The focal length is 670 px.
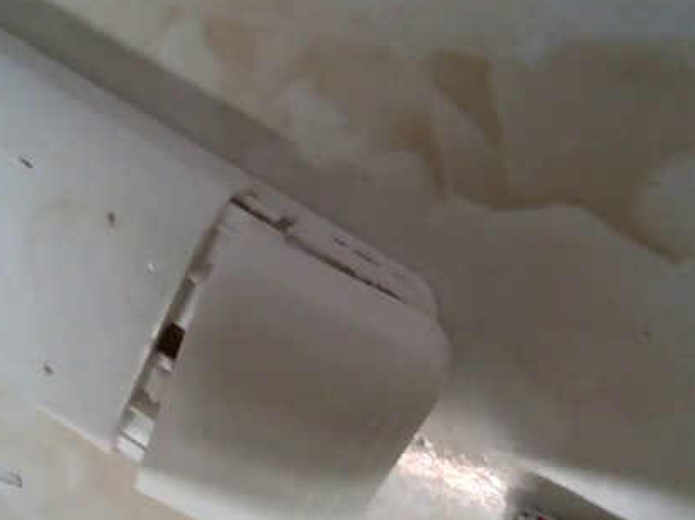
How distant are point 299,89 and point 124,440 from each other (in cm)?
6.3

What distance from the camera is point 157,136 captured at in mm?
103

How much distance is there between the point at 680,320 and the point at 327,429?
0.054 m

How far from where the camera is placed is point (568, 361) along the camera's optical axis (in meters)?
0.103

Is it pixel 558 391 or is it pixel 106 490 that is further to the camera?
pixel 106 490

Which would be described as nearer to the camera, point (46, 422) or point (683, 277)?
point (683, 277)

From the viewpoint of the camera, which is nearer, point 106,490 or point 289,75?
point 289,75

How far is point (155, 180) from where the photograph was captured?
96 millimetres

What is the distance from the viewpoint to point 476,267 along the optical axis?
0.340ft

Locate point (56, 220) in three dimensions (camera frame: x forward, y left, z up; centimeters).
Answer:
(9.9, 4.4, 0.6)

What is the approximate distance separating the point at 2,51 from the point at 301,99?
4.6 cm

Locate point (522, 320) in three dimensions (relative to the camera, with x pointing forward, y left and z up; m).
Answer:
(0.104, -0.027, -0.009)

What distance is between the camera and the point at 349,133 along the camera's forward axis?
10.4cm

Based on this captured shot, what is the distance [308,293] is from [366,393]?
0.053ft

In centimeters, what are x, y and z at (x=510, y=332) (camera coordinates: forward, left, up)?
(10.4, -2.5, -1.1)

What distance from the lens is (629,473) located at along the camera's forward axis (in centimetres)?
10.4

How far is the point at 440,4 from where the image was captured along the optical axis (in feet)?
0.320

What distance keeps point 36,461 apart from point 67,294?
2.09 inches

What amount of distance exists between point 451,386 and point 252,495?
0.036 m

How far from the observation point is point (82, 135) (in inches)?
3.83

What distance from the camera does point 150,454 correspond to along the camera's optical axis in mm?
101
